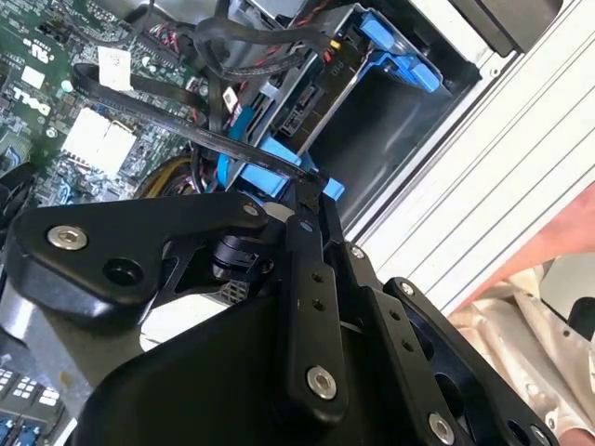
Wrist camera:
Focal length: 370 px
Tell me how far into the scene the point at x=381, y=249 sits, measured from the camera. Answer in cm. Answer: Along the camera's viewing axis, the point at x=381, y=249 is 41.8 cm out.
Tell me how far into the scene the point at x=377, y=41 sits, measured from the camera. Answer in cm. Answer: Along the camera's viewing axis, the point at x=377, y=41 is 16.8 cm out.
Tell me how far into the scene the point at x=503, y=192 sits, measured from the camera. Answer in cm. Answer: Along the camera's viewing axis, the point at x=503, y=192 is 40.5 cm out.
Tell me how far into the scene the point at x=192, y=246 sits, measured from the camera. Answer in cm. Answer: Along the camera's viewing axis, the point at x=192, y=246 is 9.2 cm out.
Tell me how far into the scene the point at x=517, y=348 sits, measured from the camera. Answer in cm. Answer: Along the camera's viewing axis, the point at x=517, y=348 is 64.8 cm out.
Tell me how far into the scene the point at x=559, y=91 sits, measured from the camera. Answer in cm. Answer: Along the camera's viewing axis, the point at x=559, y=91 is 35.9 cm out.
